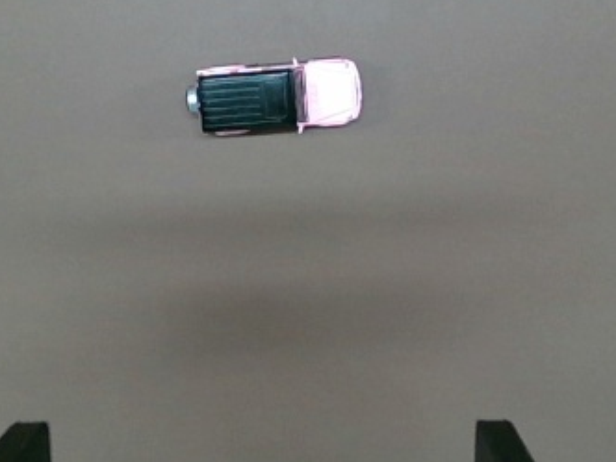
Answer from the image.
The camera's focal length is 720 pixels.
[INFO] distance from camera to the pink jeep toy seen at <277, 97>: 528 millimetres
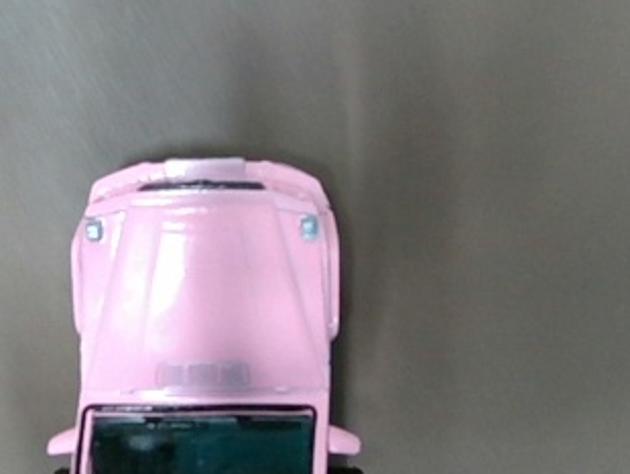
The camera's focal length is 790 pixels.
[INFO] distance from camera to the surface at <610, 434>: 178 millimetres
